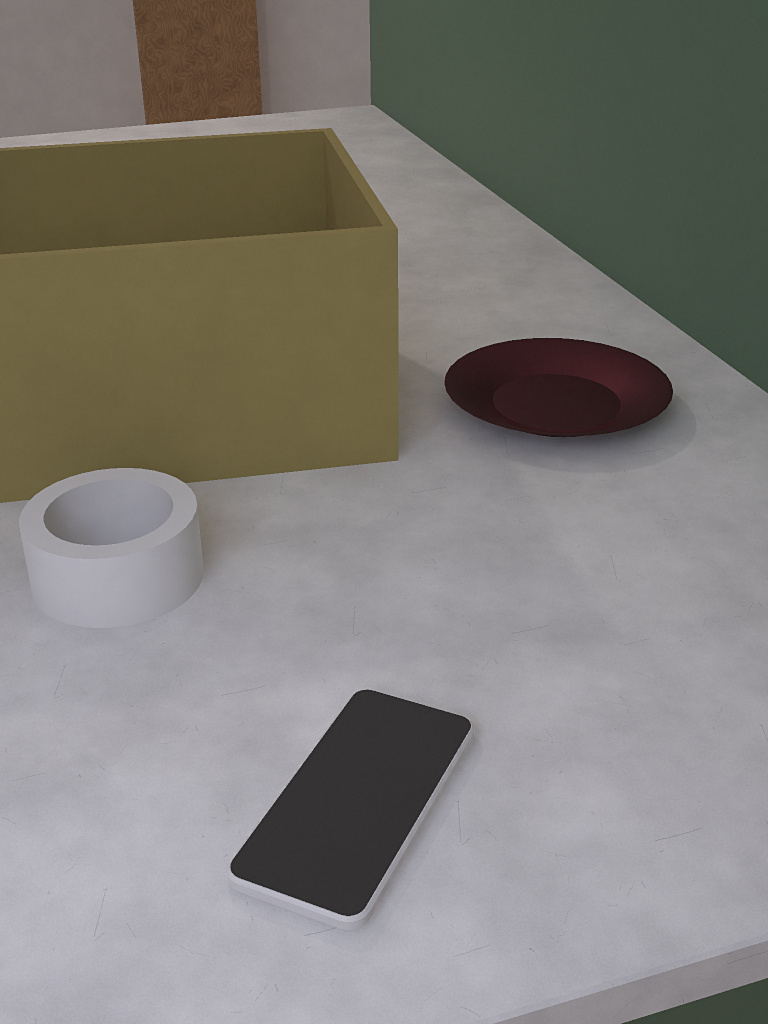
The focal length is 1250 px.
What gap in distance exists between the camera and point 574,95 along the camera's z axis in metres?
1.200

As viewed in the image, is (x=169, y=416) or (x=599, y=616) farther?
(x=169, y=416)

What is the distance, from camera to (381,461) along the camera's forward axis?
0.888 meters

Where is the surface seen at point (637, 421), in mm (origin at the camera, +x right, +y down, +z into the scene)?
(183, -65, 901)

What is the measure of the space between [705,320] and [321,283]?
0.390 m

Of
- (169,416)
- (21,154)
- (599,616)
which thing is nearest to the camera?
(599,616)

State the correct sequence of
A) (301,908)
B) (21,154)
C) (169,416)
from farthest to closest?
(21,154), (169,416), (301,908)

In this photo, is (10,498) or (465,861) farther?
(10,498)

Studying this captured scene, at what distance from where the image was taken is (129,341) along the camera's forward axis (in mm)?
805

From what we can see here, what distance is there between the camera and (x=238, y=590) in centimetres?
75.4

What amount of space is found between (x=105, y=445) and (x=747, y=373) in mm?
510

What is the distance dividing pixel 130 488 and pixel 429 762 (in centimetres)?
28.1

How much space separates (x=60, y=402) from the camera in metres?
0.817

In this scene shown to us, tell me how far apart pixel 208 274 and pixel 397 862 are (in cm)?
40.4

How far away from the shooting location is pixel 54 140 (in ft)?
5.378

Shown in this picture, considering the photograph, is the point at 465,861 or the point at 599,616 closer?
the point at 465,861

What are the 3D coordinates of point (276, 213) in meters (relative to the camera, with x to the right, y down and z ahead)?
(-0.090, -0.249, 1.039)

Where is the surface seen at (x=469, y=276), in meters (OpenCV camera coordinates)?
(0.082, -0.227, 1.202)

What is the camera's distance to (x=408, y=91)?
1641 mm

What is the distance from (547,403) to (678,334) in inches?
7.49

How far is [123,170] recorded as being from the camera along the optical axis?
0.996 meters

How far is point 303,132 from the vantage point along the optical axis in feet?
3.312

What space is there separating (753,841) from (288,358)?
16.96 inches
